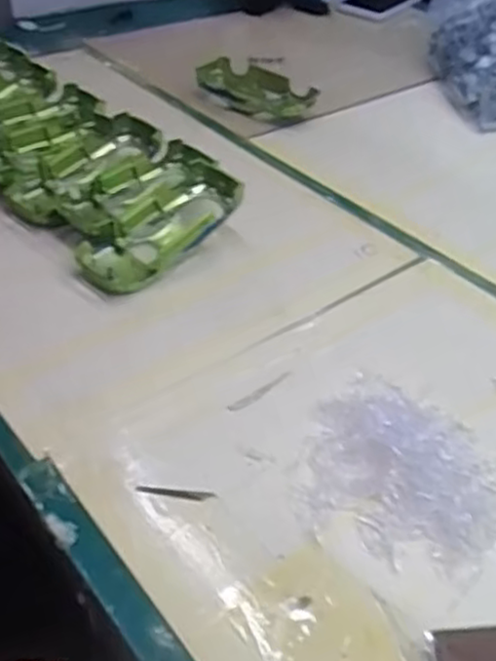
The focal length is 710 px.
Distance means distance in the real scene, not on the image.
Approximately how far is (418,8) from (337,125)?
42.1 centimetres

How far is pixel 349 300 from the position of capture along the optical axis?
1.644 ft

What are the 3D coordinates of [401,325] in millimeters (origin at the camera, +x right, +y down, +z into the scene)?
(106, -4, 483)

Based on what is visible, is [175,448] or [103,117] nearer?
[175,448]

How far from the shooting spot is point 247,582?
1.121ft

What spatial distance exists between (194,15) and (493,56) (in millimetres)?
432

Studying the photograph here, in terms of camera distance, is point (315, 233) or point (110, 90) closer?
point (315, 233)

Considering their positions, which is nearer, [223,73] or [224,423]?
[224,423]

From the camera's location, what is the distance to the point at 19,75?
2.246 feet

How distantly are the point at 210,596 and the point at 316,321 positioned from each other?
0.674ft

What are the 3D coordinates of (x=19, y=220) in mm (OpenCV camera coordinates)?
(-176, -85, 556)

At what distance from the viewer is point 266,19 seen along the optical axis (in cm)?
94.1

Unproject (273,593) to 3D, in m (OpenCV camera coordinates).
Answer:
(0.012, 0.120, 0.339)

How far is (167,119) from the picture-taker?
70.8 cm

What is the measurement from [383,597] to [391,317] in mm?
203

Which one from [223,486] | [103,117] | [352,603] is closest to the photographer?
[352,603]

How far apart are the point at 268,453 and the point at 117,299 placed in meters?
0.163

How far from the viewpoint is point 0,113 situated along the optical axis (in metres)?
0.643

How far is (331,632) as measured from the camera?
32.7cm

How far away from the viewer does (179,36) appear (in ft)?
2.995

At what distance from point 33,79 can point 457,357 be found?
1.569ft

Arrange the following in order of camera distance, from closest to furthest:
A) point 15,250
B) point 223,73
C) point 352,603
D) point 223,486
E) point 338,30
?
point 352,603, point 223,486, point 15,250, point 223,73, point 338,30

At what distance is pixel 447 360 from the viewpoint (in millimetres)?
458
